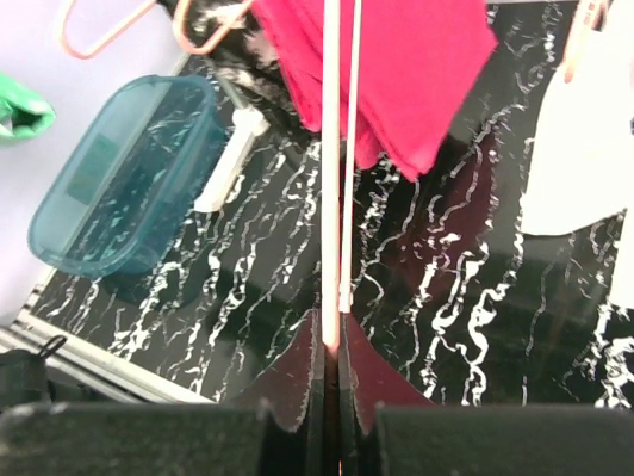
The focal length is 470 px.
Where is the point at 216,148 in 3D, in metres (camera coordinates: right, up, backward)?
(-0.165, 0.146, -0.782)

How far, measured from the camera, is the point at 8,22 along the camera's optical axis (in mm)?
785

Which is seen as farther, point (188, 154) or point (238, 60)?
point (188, 154)

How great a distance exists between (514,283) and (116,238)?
2.088ft

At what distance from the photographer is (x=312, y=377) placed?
0.101m

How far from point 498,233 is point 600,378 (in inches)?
7.55

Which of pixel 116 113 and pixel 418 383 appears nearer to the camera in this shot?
pixel 418 383

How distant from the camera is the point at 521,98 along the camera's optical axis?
62.9 centimetres

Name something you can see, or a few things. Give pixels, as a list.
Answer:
- empty pink hanger (330, 147)

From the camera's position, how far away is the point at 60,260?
0.714 metres

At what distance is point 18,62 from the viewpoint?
0.807 metres

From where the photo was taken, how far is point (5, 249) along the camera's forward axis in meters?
0.845

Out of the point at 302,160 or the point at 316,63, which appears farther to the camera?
the point at 302,160

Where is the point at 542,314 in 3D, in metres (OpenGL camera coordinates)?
(0.243, -0.082, -0.486)

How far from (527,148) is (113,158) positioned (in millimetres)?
698

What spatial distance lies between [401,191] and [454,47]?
0.617 ft

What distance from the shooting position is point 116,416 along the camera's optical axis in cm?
3.4

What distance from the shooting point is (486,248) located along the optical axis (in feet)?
1.790
